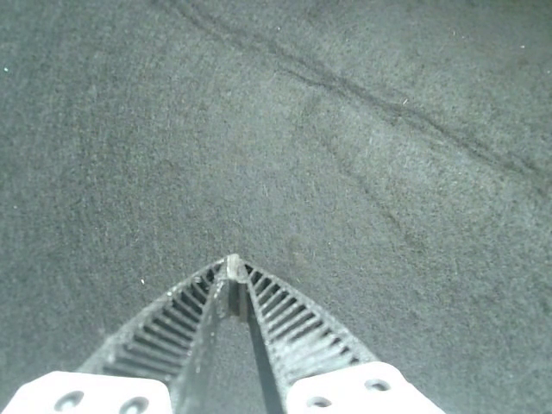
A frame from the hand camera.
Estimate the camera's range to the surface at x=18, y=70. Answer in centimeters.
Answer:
~18.3cm.
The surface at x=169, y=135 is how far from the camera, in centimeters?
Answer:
~17.7cm.
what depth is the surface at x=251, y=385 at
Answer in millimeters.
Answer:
~145mm.
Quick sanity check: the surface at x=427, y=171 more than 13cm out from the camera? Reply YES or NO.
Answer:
YES.
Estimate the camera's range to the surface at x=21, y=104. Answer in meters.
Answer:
~0.177m.
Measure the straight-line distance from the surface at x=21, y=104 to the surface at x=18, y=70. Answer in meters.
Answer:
~0.019m.
